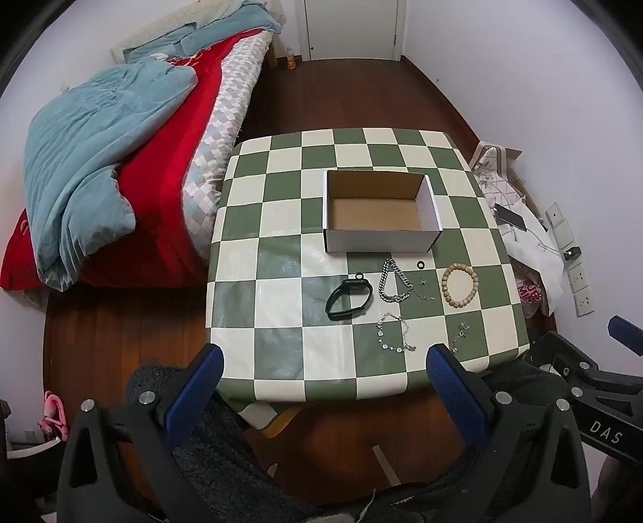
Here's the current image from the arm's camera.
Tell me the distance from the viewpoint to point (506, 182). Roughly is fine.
78 centimeters.

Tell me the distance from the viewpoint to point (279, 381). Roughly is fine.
34 centimeters.

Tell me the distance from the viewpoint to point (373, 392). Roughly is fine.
33 centimeters.

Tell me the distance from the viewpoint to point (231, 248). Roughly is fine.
42 centimeters.

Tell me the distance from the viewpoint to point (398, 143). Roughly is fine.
51 centimeters.

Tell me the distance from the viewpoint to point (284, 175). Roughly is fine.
48 centimeters.

